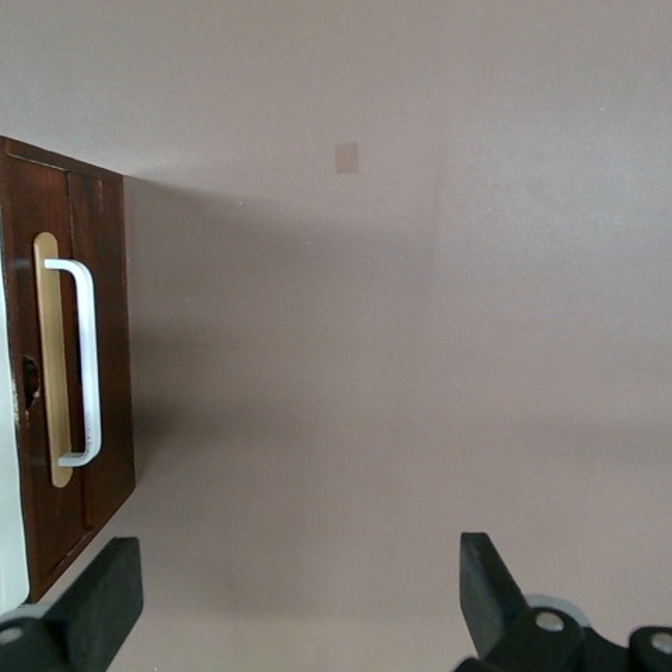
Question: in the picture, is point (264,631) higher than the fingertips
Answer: no

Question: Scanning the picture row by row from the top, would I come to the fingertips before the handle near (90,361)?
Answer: no

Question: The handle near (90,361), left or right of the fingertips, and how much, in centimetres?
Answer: left: 18.9

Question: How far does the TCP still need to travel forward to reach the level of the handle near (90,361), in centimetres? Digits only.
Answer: 28.3

